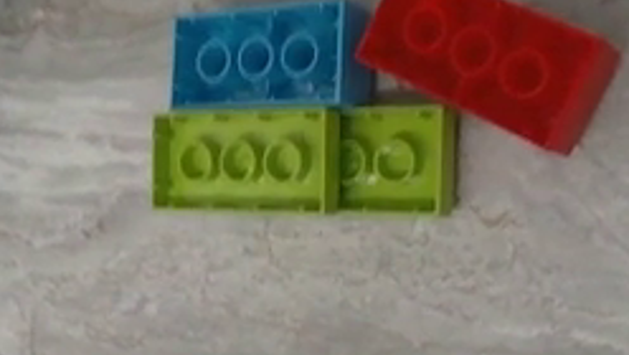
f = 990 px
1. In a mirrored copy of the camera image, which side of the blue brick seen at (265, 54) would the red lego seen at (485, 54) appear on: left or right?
left
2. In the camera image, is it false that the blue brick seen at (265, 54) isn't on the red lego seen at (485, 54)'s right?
no
